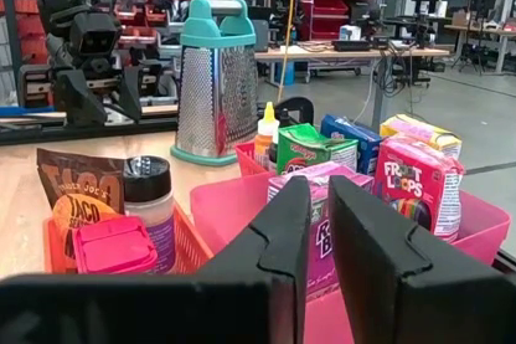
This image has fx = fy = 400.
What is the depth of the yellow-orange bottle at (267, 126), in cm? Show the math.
Physical span: about 7.6 cm
Opposite edges: (259, 164), (272, 105)
Span in pixels = sqrt((272 - 259)^2 + (164 - 105)^2) = 60 px
Distance = focal length * physical span / span in pixels = 400 * 7.6 / 60 = 50.7 cm
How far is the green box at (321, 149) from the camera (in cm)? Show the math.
Physical span: about 8.0 cm
Opposite edges: (278, 149), (356, 149)
Span in pixels = 356 - 278 = 78 px
Distance = focal length * physical span / span in pixels = 400 * 8.0 / 78 = 41.0 cm
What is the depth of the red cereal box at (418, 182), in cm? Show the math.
Physical span: about 7.9 cm
Opposite edges: (377, 161), (459, 204)
Span in pixels = sqrt((459 - 377)^2 + (204 - 161)^2) = 93 px
Distance = focal length * physical span / span in pixels = 400 * 7.9 / 93 = 34.0 cm
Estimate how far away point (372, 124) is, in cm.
336.6
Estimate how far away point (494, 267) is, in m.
0.370
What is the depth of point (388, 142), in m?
0.371
